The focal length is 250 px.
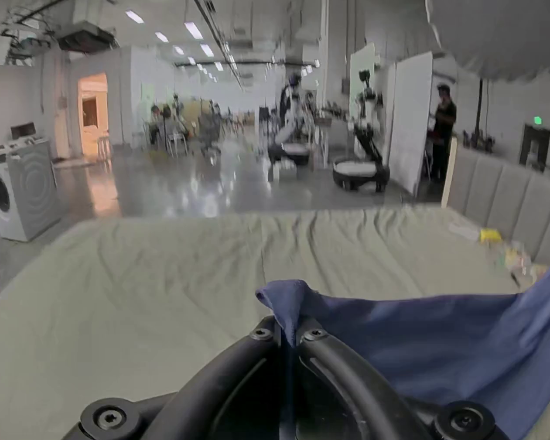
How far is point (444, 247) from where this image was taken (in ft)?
2.673

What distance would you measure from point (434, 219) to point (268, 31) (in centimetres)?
771.9

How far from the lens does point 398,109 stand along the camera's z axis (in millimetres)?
2992

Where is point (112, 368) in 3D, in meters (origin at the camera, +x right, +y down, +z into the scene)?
(-0.327, 0.298, 0.372)

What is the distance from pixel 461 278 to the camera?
2.082 ft

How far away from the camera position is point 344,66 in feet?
16.794

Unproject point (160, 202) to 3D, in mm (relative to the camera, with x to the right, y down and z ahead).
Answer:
(-1331, -198, 2700)

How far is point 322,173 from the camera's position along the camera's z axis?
3.771m

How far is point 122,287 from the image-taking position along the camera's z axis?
601 millimetres

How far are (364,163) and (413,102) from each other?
105.2cm

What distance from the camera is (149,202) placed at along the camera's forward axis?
104.81 inches

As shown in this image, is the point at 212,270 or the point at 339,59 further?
the point at 339,59

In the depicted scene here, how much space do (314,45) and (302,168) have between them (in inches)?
186.96

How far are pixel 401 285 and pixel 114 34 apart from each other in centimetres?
855.8

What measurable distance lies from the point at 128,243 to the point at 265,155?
13.746 ft

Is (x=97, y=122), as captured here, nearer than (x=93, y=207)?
No

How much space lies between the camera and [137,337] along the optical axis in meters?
0.457

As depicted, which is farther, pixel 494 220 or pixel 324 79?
pixel 324 79

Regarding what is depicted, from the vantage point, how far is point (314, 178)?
355.1 centimetres

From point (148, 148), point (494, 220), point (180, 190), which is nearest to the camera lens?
point (494, 220)

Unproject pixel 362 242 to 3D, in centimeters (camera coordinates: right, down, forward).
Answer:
(31.4, 8.4, 85.9)

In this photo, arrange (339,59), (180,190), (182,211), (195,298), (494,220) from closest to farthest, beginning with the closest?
(195,298), (494,220), (182,211), (180,190), (339,59)

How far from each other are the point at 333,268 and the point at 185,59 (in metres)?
7.807
